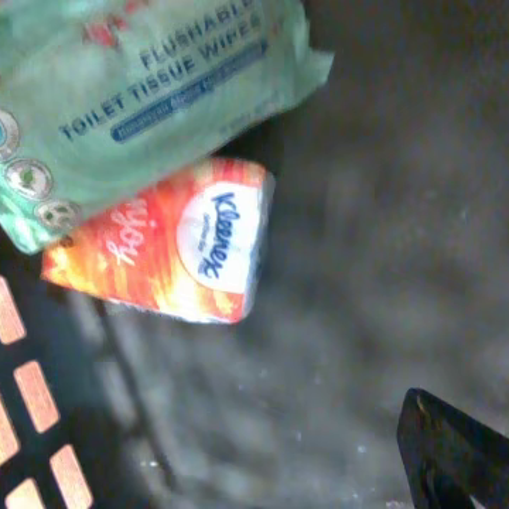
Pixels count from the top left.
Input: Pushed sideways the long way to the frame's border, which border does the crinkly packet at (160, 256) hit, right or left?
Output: Right.
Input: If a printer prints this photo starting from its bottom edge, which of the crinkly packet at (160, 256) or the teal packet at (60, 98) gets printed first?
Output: The crinkly packet.
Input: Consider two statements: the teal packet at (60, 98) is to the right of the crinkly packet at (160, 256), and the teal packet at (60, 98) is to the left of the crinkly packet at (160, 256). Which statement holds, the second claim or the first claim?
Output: The second claim.
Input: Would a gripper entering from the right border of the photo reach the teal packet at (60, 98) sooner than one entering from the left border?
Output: No.
